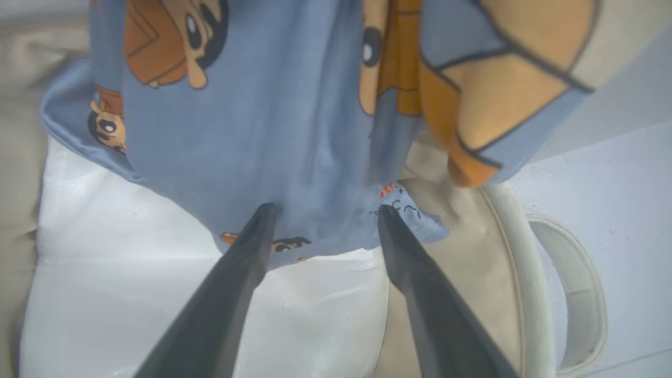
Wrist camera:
What's the z-distance of the spot at pixel (x=321, y=284) from the camera?

The depth is 212 mm.

What is the depth value of the spot at pixel (x=297, y=303)?

Around 208 mm.

If you stretched a string from the spot at pixel (x=297, y=303) straight to the spot at pixel (x=298, y=293), how long would it be?

The distance is about 8 mm.

Distance of the spot at pixel (x=249, y=357) from the lens?

Around 190 mm.

I need to know: is the spot at pixel (x=50, y=176) nearer the camera than the spot at pixel (x=275, y=319) is?

yes

Give the depth of the spot at pixel (x=298, y=293) relative to the camera.

It's about 210 mm away.

